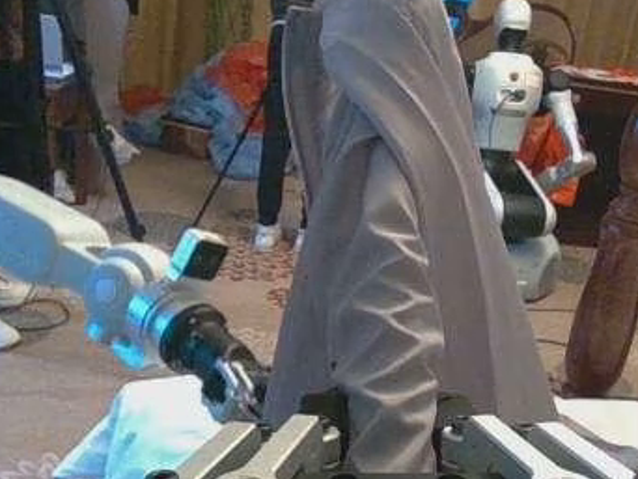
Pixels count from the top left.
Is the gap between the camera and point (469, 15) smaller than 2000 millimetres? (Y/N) N
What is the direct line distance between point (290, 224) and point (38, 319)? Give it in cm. About 129.7 centimetres, straight-line.
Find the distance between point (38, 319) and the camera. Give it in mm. Close to 2288 millimetres.
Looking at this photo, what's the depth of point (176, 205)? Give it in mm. About 3470 millimetres from the camera.
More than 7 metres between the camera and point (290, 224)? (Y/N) N
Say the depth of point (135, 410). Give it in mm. It's about 890 millimetres away.
